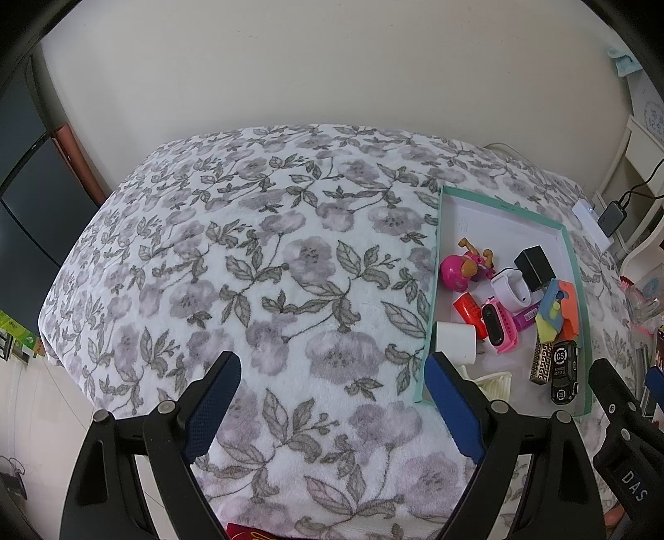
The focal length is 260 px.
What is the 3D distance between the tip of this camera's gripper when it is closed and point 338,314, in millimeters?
145

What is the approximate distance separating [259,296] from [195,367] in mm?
115

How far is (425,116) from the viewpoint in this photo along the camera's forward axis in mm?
451

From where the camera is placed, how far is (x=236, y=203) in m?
0.372

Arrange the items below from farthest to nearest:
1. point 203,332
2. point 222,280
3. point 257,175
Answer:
1. point 257,175
2. point 222,280
3. point 203,332

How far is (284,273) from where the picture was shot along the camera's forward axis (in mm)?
309

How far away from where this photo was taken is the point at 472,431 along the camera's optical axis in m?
0.065

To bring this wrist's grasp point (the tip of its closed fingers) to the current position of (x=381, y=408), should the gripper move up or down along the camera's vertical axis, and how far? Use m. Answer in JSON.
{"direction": "down", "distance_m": 0.082}

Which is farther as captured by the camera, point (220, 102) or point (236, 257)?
point (220, 102)

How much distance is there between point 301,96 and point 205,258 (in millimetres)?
455

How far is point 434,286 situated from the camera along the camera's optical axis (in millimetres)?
249

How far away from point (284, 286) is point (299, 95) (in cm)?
49.4

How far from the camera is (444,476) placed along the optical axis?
175 mm

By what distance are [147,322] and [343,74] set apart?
0.604 metres

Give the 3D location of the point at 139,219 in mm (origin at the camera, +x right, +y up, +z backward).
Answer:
(-407, 140, -418)

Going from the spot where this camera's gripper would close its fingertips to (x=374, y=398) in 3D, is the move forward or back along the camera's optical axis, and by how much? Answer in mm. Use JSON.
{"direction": "forward", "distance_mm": 96}

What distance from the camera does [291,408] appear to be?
8.95 inches

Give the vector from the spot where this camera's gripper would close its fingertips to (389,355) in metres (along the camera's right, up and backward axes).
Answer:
(0.059, -0.036, -0.117)

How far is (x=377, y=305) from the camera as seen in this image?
277mm

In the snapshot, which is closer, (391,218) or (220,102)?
(391,218)

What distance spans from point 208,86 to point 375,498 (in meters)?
0.901

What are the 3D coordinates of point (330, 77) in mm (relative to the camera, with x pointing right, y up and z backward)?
(-1, 467, -431)

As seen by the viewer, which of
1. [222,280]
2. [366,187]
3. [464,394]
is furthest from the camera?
[366,187]

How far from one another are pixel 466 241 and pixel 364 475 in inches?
10.80

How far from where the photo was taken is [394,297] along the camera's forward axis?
280 millimetres

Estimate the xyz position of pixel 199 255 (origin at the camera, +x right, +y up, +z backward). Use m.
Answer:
(-0.193, 0.044, -0.339)

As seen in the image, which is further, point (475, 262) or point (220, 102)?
point (220, 102)
